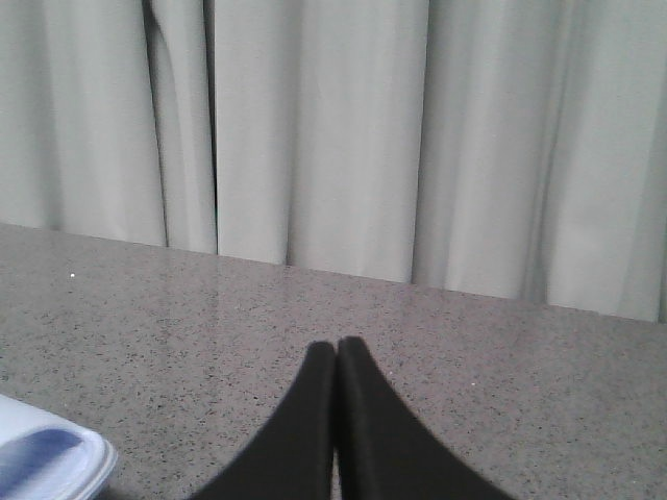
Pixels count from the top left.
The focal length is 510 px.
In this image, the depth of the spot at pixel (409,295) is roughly 61.4 cm.
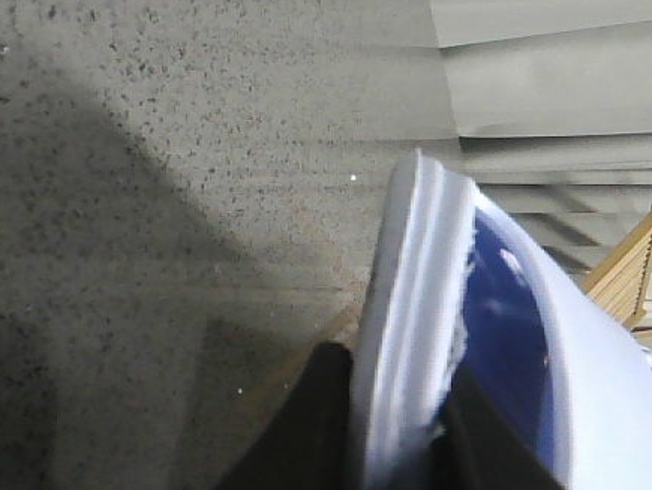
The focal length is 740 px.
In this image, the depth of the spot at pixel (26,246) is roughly 19.2 cm.
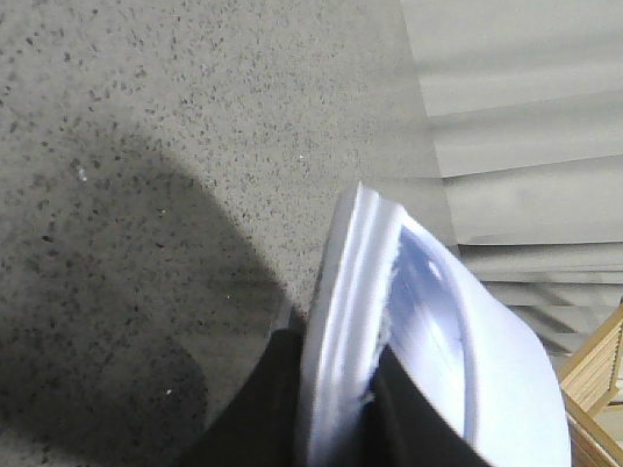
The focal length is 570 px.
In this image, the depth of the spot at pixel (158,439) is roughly 20.1 cm.
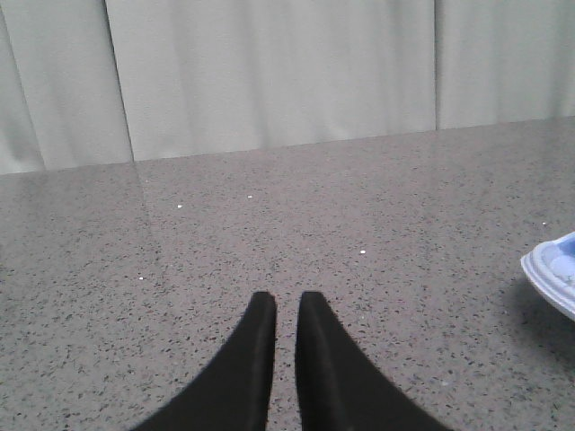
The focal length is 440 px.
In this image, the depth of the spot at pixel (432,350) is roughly 23.4 cm.
